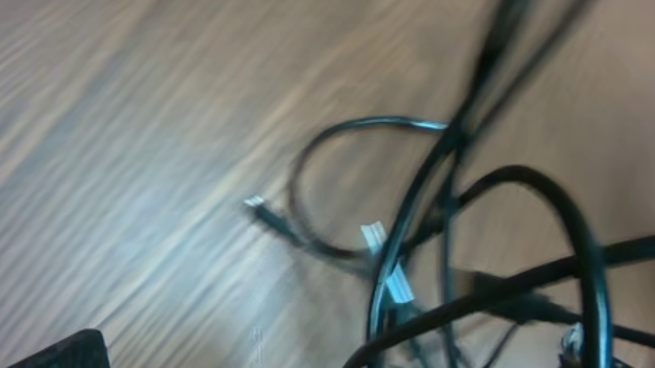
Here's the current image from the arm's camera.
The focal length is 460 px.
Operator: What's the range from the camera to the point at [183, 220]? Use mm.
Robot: From the viewpoint of this photo, the point at [183, 220] is 285 mm away.
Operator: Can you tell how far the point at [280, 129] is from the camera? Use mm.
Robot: The point at [280, 129] has a depth from the camera of 319 mm.
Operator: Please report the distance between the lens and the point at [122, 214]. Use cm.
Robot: The point at [122, 214] lies at roughly 27.7 cm from the camera.
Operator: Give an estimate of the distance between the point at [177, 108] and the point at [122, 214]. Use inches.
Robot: The vector from the point at [177, 108] to the point at [122, 214] has a length of 3.0 in.
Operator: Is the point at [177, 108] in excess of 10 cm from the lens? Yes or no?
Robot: Yes
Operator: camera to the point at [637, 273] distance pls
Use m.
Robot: The z-distance from the camera to the point at [637, 273] is 0.364 m.
